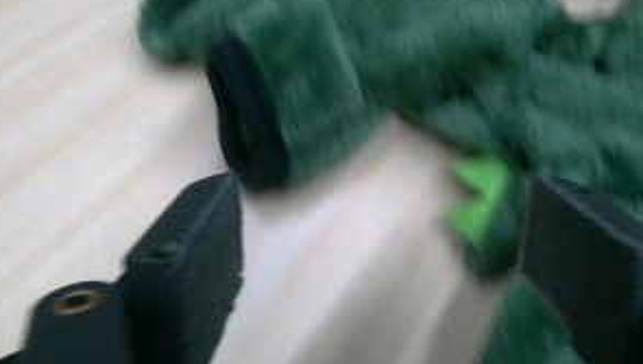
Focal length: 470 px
Report the depth value at point [463, 51]. Answer in centimeters.
Answer: 15.9
Tell me the distance from the camera to point [101, 18]. Answer in centimeters.
Answer: 21.6
Is it point [260, 55] or point [585, 317] that's farther from the camera?
Answer: point [260, 55]
Point [219, 262] — depth? Answer in centimeters.
Answer: 8.4
What depth would a depth sensor at the camera report for point [471, 238]? Answer in centimeters.
Answer: 15.5
what is distance of point [42, 88] to the camera
Answer in centimeters.
Answer: 19.5
